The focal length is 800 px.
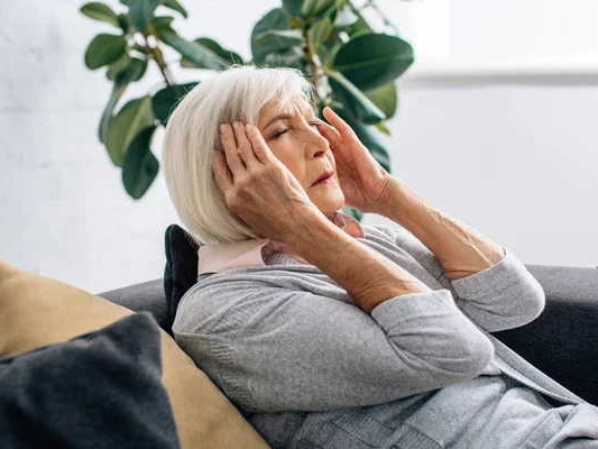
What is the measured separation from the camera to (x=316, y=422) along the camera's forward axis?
120cm

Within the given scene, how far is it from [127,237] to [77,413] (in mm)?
2060

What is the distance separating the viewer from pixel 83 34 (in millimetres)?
2537

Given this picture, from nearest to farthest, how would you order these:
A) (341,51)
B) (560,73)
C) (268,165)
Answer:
(268,165) → (341,51) → (560,73)

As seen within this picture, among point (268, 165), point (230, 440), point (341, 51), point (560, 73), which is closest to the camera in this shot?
point (230, 440)

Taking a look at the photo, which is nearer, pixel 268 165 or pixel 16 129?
pixel 268 165

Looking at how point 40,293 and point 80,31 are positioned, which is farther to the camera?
point 80,31

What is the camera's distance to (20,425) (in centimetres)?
71

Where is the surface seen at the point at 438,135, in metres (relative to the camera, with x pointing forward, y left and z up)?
(3.34, -0.58, 0.37)

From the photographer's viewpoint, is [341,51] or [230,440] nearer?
[230,440]

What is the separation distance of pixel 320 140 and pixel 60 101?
133 centimetres

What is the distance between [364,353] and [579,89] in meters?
2.19

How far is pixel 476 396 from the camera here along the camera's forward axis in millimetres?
1297

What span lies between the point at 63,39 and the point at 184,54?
53 cm

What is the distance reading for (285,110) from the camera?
1405mm

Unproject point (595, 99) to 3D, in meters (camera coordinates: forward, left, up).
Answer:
(2.93, -1.09, 0.46)

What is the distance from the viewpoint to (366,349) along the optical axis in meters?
1.12

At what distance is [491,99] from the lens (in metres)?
3.16

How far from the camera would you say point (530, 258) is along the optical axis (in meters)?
3.20

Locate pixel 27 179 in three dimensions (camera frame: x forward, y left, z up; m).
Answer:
(2.42, 0.81, 0.14)

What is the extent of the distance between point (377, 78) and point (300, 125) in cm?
86

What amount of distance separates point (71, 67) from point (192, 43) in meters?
0.50

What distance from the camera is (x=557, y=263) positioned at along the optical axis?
3122 mm
